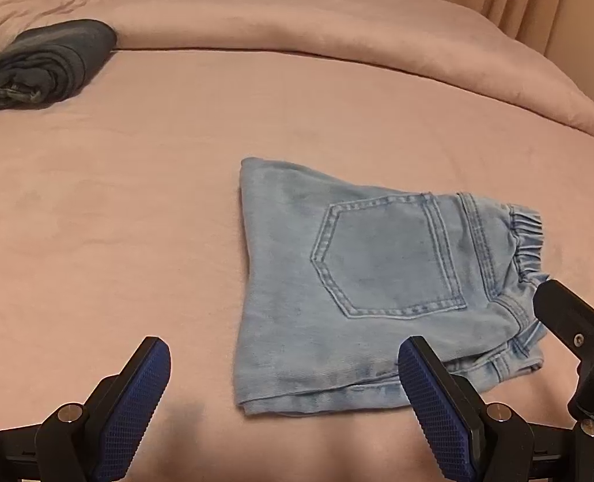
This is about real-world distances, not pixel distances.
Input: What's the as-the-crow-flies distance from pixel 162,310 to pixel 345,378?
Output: 12.7 centimeters.
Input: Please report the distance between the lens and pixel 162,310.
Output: 22.4 centimeters.
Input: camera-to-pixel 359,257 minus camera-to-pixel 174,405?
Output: 6.2 centimeters.
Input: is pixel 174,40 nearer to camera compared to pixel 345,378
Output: Nope.
